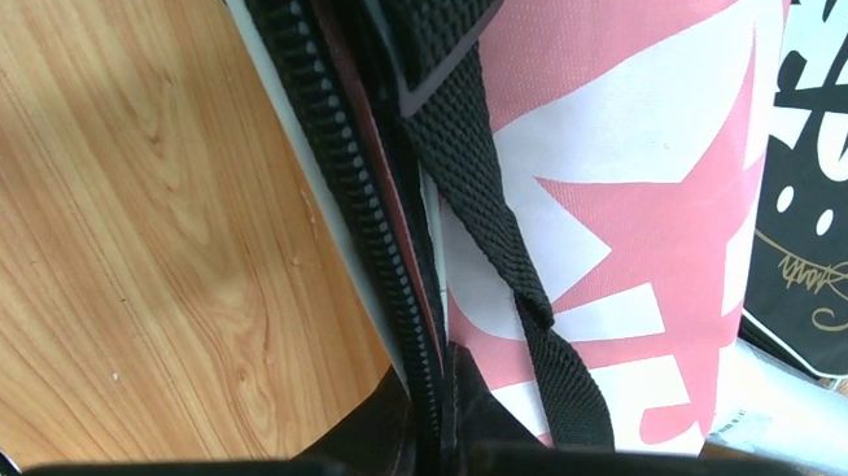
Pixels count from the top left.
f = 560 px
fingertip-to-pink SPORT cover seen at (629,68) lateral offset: 1.9 in right
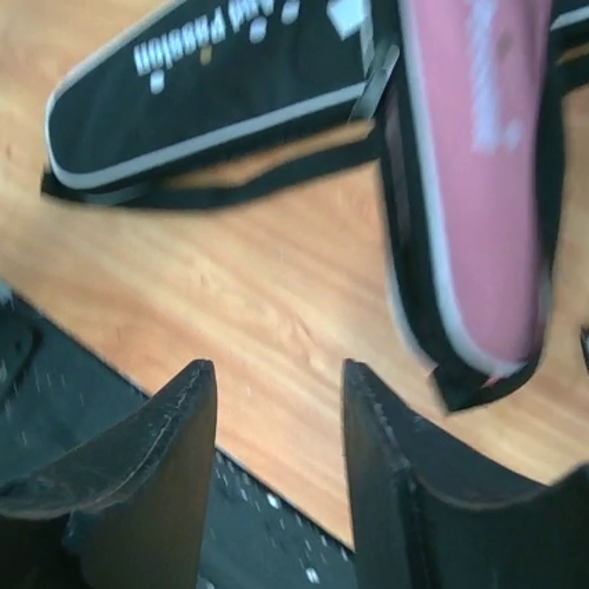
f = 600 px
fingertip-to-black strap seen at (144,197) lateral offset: 3.4 in left
